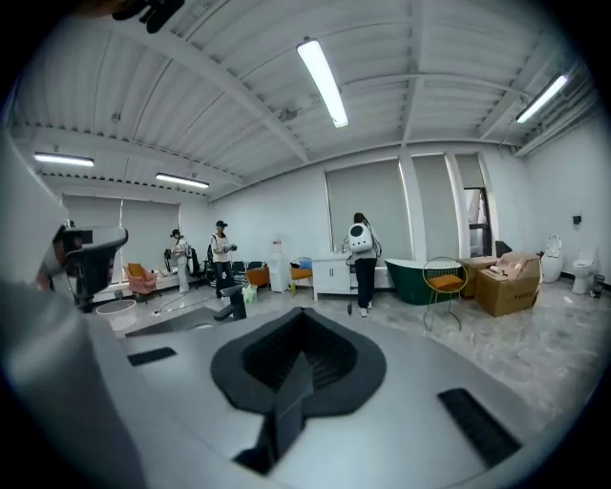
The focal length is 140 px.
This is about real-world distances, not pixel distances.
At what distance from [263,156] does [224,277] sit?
263.0cm

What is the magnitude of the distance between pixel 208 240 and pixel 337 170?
452.3 centimetres

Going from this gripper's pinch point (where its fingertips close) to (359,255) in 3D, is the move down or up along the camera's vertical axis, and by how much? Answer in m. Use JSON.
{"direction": "down", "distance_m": 0.166}

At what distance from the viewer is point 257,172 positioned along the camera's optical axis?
3325 mm

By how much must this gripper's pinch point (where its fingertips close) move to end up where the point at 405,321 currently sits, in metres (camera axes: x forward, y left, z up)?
(1.317, -1.257, -0.960)

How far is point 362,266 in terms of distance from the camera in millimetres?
1859

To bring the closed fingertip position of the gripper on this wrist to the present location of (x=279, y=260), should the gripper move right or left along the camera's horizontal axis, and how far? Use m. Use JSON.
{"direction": "left", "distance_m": 0.527}

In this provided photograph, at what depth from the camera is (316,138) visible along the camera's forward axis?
2257 mm

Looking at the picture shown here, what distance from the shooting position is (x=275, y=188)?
135.08 inches

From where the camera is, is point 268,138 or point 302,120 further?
point 268,138

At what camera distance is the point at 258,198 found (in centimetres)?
365.6

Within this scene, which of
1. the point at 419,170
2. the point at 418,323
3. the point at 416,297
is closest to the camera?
the point at 418,323

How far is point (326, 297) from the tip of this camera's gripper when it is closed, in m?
2.680

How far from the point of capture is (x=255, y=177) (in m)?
3.390

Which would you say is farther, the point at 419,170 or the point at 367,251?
the point at 419,170

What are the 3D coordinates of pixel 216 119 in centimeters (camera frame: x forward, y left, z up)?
(150.2, 124.4, 169.7)

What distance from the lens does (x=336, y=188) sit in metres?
2.878

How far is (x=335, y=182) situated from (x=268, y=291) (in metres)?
2.813

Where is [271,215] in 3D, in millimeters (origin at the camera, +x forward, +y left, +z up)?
(3479, 799, 594)

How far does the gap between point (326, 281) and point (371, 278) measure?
79.0 centimetres

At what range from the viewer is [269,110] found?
1.526 metres

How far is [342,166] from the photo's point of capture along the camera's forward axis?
276.6cm

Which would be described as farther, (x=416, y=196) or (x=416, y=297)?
(x=416, y=196)

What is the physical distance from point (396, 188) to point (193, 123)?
140.40 inches

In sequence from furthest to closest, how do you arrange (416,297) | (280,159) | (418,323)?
(280,159) → (416,297) → (418,323)

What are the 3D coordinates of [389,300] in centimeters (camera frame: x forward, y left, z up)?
(205.5, -138.9, -99.8)

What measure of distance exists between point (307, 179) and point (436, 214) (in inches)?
106.10
